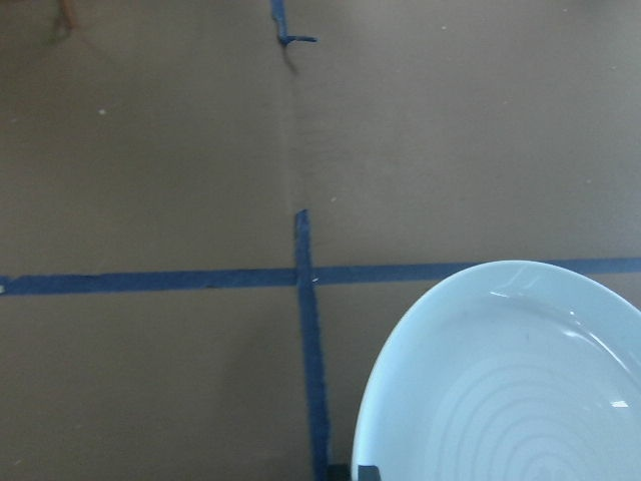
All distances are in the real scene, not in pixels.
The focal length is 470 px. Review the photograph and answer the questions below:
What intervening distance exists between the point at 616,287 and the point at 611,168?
0.099 metres

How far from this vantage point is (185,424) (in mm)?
195

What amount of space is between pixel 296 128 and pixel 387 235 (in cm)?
8.9

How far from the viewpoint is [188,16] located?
12.54 inches

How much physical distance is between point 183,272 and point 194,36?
0.174m

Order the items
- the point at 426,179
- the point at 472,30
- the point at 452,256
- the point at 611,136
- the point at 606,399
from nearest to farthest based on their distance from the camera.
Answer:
the point at 606,399
the point at 452,256
the point at 426,179
the point at 611,136
the point at 472,30

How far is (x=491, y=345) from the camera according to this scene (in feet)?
0.699

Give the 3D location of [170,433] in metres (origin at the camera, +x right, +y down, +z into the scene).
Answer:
(-0.062, 0.078, 0.192)

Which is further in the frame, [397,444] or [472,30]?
[472,30]

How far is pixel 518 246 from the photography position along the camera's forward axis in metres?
0.281

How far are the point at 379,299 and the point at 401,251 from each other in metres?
0.034

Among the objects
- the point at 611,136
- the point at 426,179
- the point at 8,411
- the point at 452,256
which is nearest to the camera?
the point at 8,411

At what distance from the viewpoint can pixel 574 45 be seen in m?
0.404

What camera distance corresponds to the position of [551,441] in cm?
20.7

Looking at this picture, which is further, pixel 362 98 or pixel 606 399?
pixel 362 98

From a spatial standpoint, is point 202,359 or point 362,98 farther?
point 362,98

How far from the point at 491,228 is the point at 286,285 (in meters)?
0.133

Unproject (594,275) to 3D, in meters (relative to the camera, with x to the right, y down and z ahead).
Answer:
(0.166, 0.019, 0.283)

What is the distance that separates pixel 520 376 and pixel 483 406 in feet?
0.079

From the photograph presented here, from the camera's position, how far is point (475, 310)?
0.706 ft

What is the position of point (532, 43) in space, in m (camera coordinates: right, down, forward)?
(0.178, -0.168, 0.392)

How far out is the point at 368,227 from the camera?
0.264m

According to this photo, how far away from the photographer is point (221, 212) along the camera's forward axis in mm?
249
